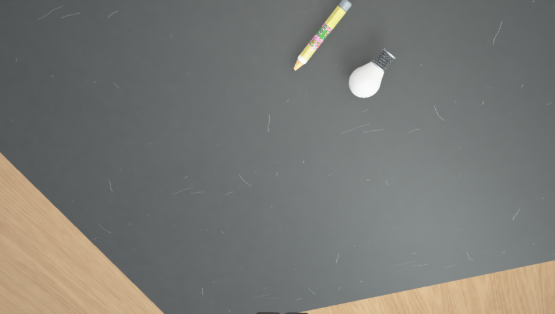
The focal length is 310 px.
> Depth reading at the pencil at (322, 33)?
Roughly 31.6 centimeters from the viewpoint.
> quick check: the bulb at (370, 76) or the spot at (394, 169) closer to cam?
Closer: the bulb at (370, 76)
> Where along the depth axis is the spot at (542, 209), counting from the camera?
Maybe 42.0 centimeters.
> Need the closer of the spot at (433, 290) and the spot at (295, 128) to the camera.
The spot at (295, 128) is closer to the camera.
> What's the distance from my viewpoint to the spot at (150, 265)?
53.9 centimeters.
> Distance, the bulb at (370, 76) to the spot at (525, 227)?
Close to 33.8 centimeters.
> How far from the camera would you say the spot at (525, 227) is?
About 43.8 centimeters.
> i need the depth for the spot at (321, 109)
About 36.9 centimeters.
